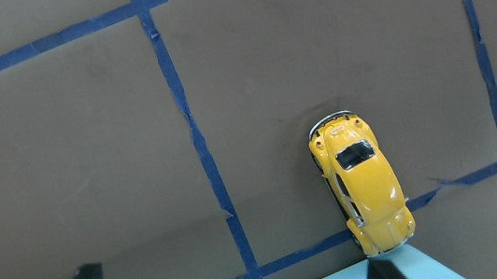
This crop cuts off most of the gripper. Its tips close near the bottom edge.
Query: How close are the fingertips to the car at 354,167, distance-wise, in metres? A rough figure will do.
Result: 0.16 m
